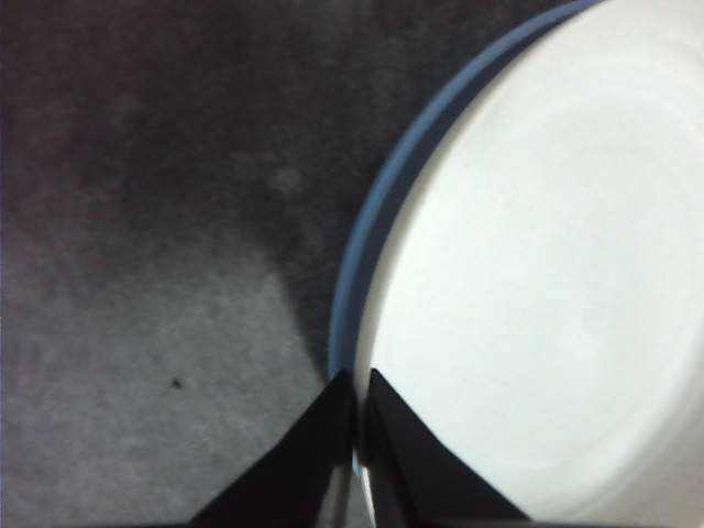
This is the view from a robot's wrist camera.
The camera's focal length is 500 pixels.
The point at (x=321, y=197) and the point at (x=655, y=466): how much farther off is the second one (centimetres)? Answer in a sentence.

From the viewpoint, the point at (x=655, y=466) is farther than the point at (x=321, y=197) by approximately 6.6 cm.

The point at (x=517, y=67) and the point at (x=373, y=190): how much farther off is the second one (centimetres)? Answer in a sentence.

From the viewpoint, the point at (x=373, y=190) is farther than the point at (x=517, y=67) by approximately 3.2 cm.

The point at (x=102, y=270) and the point at (x=549, y=249): how much farther off is the second one (centimetres)? Answer in a sentence.

From the viewpoint, the point at (x=549, y=249) is farther than the point at (x=102, y=270) by approximately 3.2 cm.

Distance of the point at (x=428, y=410) from the lens (centimetres)? Answer in a sentence.

Looking through the camera, the point at (x=428, y=410) is about 14.9 cm away.

Between the point at (x=102, y=270) and the point at (x=428, y=410), what's the distance (centimetres)? Answer in a sentence.

The Euclidean distance from the point at (x=102, y=270) to the point at (x=428, y=410) measures 9.9 cm.

Give me the direct distance from the point at (x=373, y=190) to the point at (x=517, y=67). I need it in centimetres. Answer in a sentence.

The 3D distance between the point at (x=373, y=190) and the point at (x=517, y=67) comes to 5.4 cm.

